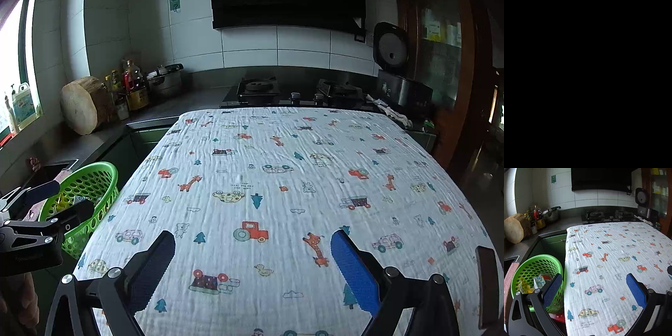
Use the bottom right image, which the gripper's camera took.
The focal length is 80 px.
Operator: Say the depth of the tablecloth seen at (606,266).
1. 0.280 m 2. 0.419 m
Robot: 1
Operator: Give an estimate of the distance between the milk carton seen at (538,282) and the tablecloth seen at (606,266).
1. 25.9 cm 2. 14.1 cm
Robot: 1
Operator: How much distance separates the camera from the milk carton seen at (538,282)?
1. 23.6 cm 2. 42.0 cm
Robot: 1
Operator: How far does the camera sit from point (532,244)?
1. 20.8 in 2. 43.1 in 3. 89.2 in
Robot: 1
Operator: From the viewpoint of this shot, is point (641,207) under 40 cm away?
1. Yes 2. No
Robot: 2
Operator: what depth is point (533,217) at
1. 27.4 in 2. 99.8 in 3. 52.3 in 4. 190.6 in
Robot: 1
